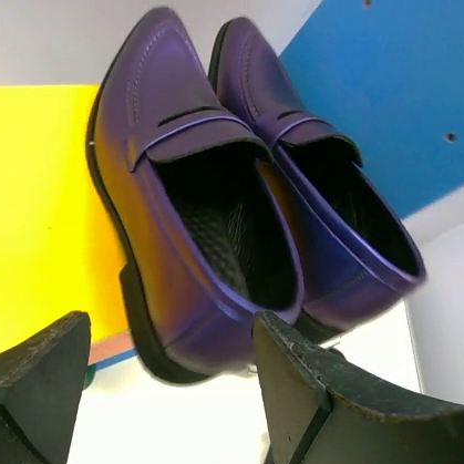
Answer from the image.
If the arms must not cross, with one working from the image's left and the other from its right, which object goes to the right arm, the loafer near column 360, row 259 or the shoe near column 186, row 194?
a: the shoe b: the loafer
b: the loafer

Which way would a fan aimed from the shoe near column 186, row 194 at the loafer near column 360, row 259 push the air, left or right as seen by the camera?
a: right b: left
a: right

